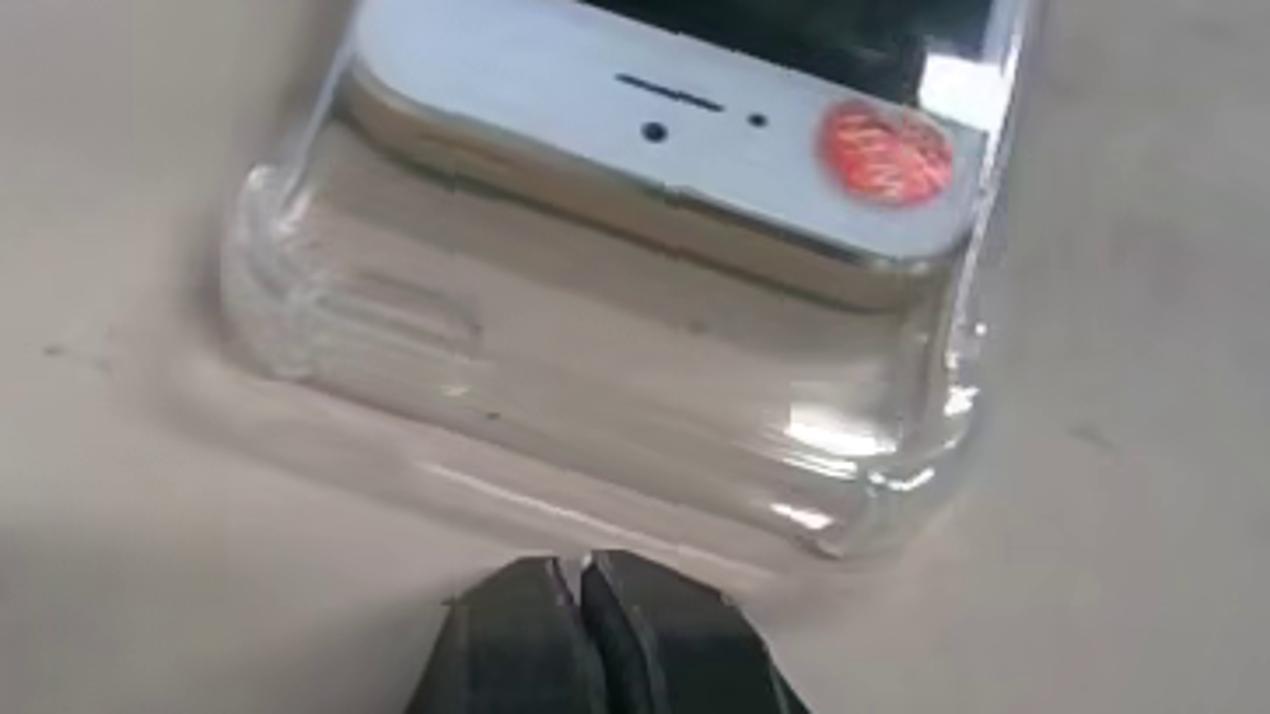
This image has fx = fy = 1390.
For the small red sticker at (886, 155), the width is one centimetre.
